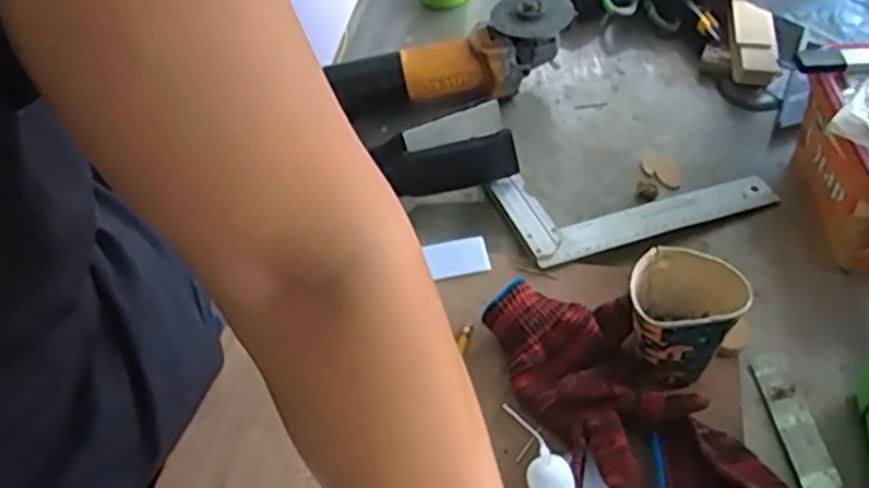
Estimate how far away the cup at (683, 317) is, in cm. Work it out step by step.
Opposite edges: (679, 246), (679, 388)
True span ≈ 10.6 cm
Apparent span = 388 - 246 = 142 px
Focal length ≈ 750 px
Depth = focal length · true span / apparent span = 750 · 10.6 / 142 = 56.0 cm
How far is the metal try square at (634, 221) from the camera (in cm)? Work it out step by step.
Opposite edges: (492, 199), (779, 201)
True span ≈ 27.6 cm
Apparent span = √((779 - 492)² + (201 - 199)²) = 287 px
Depth = focal length · true span / apparent span = 750 · 27.6 / 287 = 72.1 cm
